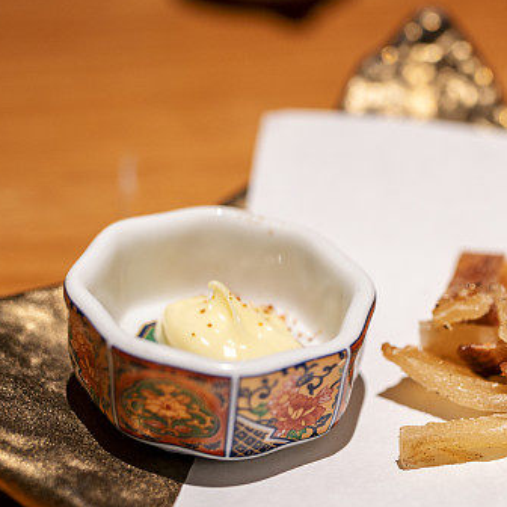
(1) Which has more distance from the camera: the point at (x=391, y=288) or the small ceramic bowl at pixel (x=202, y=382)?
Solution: point at (x=391, y=288)
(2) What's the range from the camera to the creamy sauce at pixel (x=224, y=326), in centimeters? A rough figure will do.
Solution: 33
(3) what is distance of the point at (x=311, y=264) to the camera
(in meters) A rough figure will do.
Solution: 0.35
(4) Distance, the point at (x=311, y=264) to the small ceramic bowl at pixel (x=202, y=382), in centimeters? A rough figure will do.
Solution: 6
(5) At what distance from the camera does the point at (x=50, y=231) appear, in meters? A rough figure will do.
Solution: 0.45
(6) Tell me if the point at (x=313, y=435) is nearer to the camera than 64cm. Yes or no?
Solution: yes
